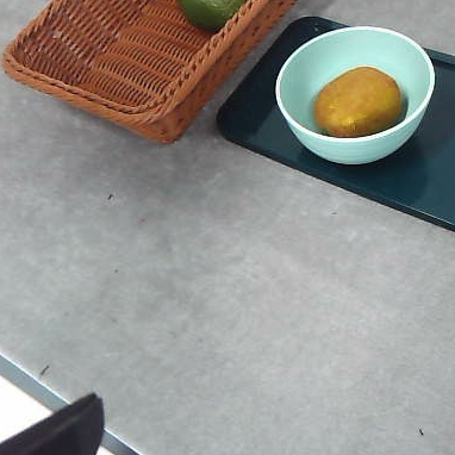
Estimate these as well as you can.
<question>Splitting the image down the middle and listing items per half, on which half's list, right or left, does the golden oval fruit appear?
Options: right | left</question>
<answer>right</answer>
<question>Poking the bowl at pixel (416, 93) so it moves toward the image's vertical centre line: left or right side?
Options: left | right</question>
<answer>right</answer>
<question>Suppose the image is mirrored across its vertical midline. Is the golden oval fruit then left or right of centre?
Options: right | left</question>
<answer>left</answer>
